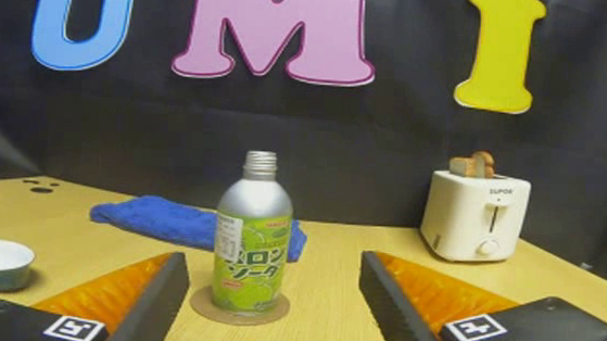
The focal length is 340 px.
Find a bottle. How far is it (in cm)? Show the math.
Position in the image: (255, 205)
Edge pixels: (216, 230), (290, 235)
Size in the image = sqrt((290 - 216)**2 + (235 - 230)**2) = 74 px
True size ~ 6.3 cm
Distance from the camera = focal length * true size / size in the image = 340 * 6.3 / 74 = 28.9 cm
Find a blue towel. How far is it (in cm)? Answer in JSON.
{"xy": [149, 216], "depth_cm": 51.9}
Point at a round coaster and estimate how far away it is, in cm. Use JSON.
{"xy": [202, 300], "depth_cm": 31.0}
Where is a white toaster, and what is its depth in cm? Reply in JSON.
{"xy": [477, 205], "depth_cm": 39.8}
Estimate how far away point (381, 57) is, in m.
0.576
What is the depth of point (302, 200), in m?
0.641
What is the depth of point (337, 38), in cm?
58.5
